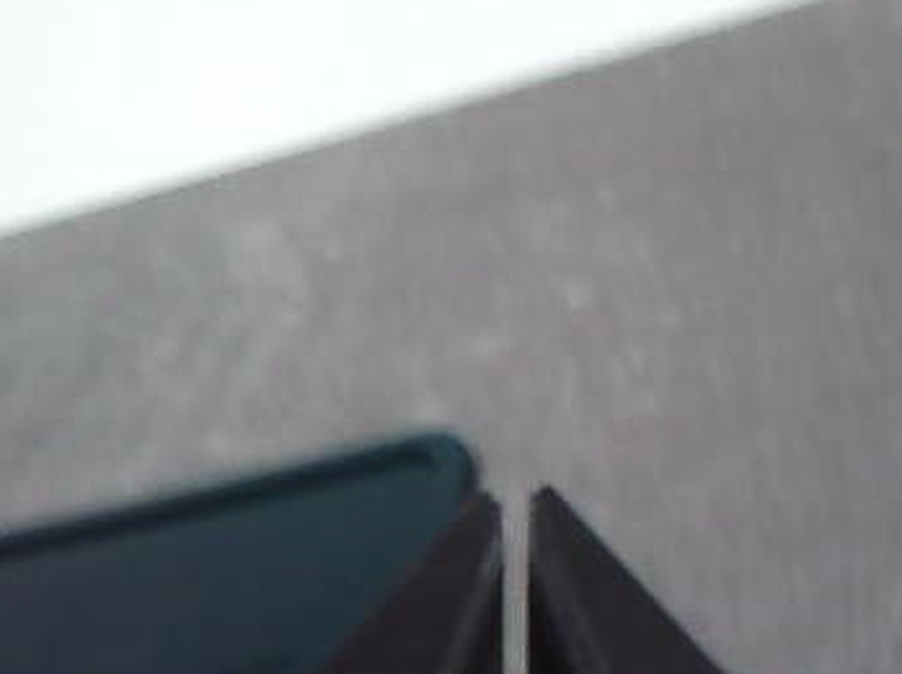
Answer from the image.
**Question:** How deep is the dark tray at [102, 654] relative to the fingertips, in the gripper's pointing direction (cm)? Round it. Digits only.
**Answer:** 21

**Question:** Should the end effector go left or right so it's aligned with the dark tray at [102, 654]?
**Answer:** left

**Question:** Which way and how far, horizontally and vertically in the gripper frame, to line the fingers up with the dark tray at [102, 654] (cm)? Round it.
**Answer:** 14 to the left and 20 down

